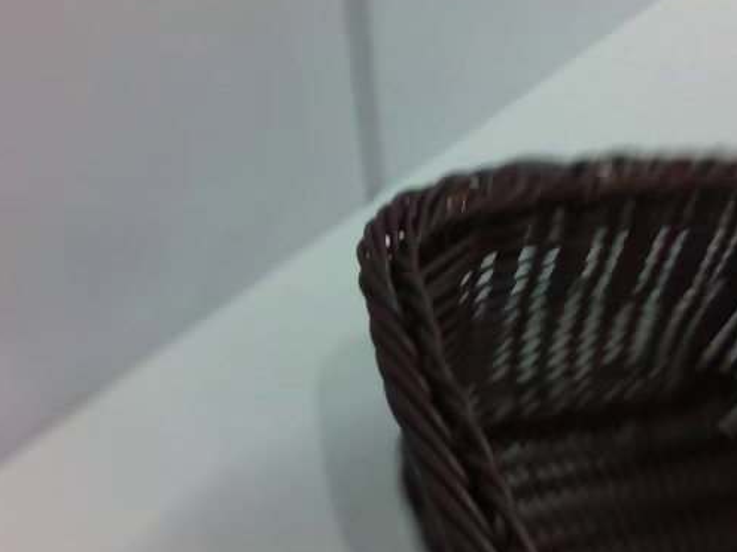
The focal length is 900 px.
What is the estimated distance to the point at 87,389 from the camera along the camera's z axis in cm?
40.5

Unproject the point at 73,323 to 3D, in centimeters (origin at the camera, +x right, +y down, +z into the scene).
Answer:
(-12.2, 2.0, 37.4)

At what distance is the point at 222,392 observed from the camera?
410 millimetres

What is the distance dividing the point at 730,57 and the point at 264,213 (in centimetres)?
26.8

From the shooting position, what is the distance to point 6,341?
1.165 ft

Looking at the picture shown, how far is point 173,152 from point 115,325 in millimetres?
87

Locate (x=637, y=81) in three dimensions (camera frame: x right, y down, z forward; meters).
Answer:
(0.145, -0.105, 0.501)

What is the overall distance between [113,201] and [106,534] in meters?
0.140

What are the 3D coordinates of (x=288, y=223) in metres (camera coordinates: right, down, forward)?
(-0.038, -0.025, 0.432)

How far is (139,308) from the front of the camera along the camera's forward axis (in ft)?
1.303

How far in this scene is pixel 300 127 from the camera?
0.395 meters

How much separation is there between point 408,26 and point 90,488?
24.5 centimetres

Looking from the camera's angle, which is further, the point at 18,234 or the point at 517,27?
the point at 517,27

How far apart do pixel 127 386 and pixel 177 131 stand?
0.132 meters

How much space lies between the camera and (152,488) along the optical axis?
0.385 metres

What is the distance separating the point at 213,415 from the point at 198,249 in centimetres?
7.5

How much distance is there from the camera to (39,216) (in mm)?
328

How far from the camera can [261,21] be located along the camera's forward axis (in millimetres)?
343

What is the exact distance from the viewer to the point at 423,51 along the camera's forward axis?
42.1 cm
